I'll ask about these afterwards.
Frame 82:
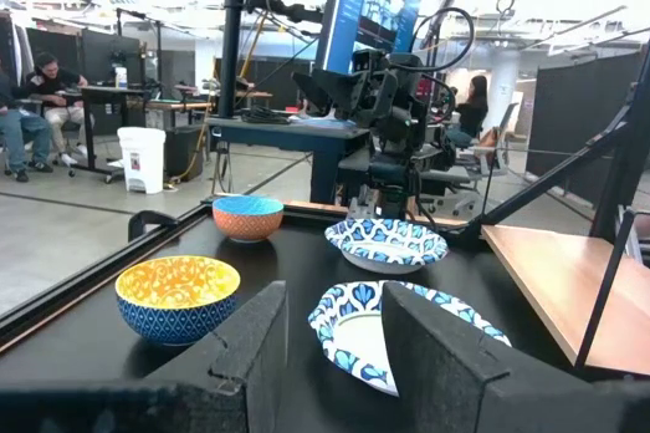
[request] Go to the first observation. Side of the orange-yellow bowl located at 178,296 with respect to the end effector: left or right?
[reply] Left
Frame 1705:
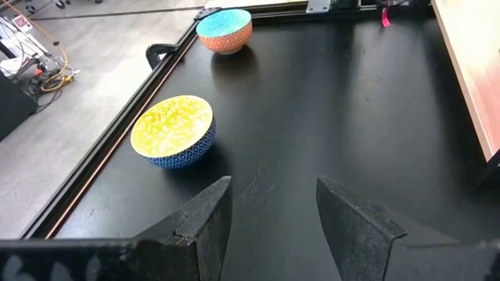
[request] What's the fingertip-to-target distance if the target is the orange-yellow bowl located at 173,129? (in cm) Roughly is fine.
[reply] 33 cm
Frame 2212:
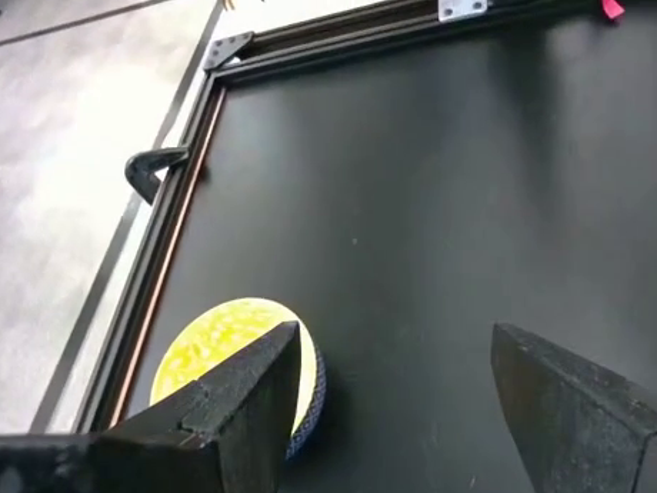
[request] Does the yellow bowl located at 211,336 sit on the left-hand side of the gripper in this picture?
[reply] Yes
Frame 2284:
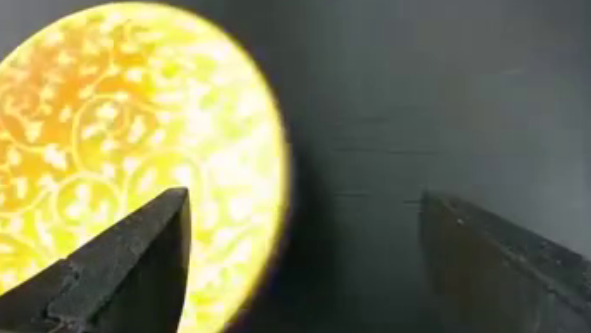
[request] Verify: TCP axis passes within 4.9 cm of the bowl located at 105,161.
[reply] No
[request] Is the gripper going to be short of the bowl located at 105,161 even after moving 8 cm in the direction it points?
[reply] Yes
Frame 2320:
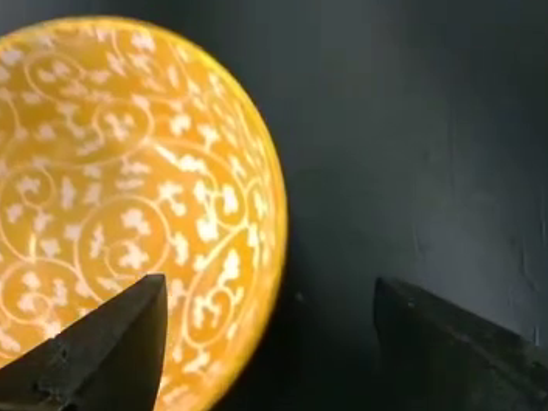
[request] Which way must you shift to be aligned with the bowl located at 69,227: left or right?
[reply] Left
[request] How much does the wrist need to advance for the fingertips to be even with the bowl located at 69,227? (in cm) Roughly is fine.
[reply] 7 cm
